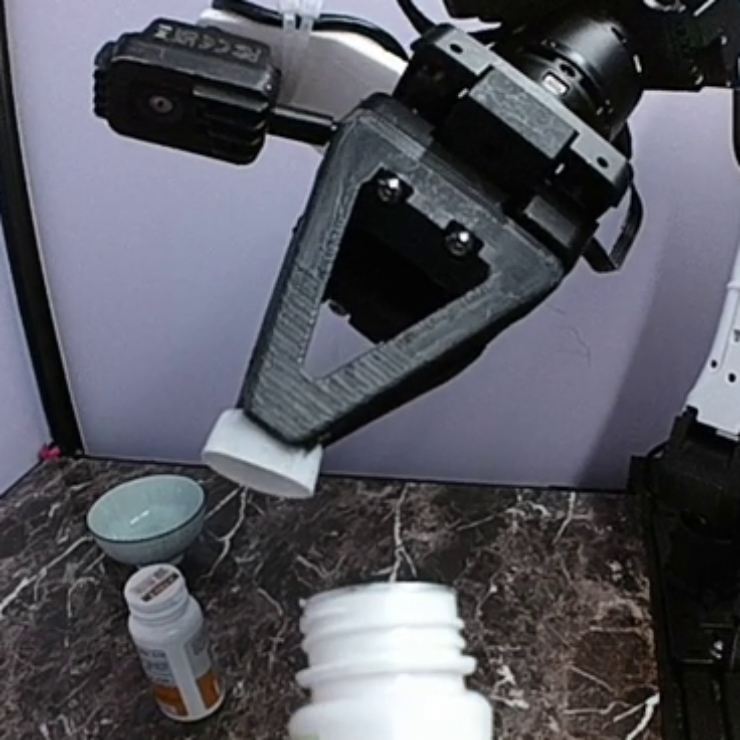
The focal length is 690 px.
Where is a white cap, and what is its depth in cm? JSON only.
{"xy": [242, 451], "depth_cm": 14.5}
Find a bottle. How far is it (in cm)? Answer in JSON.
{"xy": [165, 622], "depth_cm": 40.5}
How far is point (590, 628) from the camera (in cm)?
49.9
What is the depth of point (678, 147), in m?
0.57
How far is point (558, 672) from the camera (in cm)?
46.4
